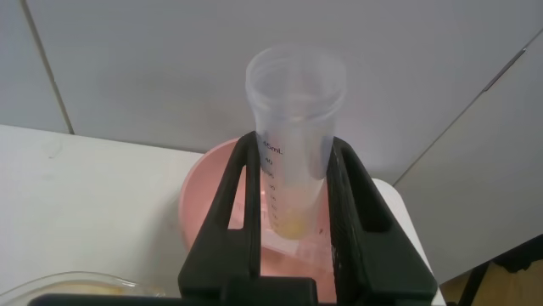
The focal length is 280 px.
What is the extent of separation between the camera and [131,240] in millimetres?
231

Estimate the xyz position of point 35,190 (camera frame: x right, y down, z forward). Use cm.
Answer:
(-20.5, 3.0, 23.8)

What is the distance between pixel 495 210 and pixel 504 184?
3.19 inches

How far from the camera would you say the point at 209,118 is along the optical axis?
28.0 centimetres

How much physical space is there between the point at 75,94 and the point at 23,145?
0.077 metres

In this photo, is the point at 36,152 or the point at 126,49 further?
the point at 36,152

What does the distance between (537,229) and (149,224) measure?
685 millimetres

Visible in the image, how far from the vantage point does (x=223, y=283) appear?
0.066m

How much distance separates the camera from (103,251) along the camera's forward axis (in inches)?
8.68

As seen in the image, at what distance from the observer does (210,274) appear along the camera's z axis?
0.223 feet

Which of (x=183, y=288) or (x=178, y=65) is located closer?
(x=183, y=288)

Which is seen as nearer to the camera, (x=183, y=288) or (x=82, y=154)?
(x=183, y=288)

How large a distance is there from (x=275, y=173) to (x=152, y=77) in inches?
7.07

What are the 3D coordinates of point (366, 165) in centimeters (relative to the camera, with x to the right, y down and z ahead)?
(12.5, 1.2, 35.4)

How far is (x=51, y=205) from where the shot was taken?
0.767 ft

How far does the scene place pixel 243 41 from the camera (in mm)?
223

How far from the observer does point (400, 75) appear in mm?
255
